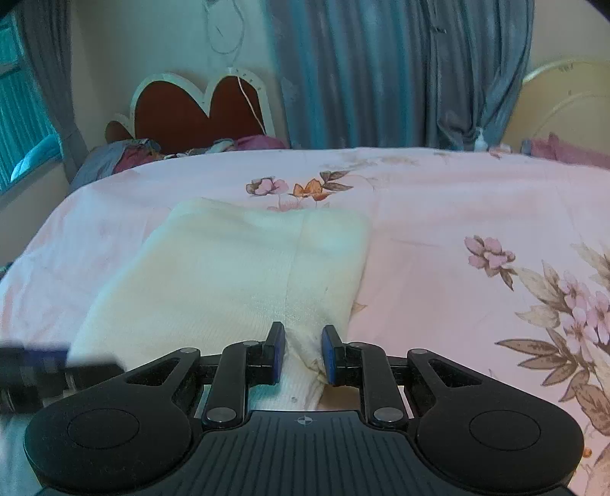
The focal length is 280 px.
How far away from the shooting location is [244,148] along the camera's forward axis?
4.624ft

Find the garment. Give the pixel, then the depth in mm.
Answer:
(236, 267), 171 mm

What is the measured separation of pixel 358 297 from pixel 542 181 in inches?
12.79

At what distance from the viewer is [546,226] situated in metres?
0.216

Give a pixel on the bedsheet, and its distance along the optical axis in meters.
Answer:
(439, 248), 0.221 meters

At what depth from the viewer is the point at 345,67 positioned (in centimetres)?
111.3

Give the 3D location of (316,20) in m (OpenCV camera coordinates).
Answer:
(0.051, -1.137, 0.971)

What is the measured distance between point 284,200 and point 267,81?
4.441 ft

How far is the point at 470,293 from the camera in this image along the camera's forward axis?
18.1 cm

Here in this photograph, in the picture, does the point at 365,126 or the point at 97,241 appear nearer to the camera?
the point at 97,241

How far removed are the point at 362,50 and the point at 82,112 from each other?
6.505 ft

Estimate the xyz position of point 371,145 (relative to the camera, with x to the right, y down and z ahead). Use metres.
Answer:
(0.338, -0.608, 1.354)

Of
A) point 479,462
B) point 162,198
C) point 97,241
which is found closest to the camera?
point 479,462

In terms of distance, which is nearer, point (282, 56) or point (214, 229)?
point (214, 229)

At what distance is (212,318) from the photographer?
0.471ft

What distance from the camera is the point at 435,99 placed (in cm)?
109.2

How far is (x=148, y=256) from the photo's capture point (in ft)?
0.642

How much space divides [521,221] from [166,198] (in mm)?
440

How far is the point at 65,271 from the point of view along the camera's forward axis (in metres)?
0.273
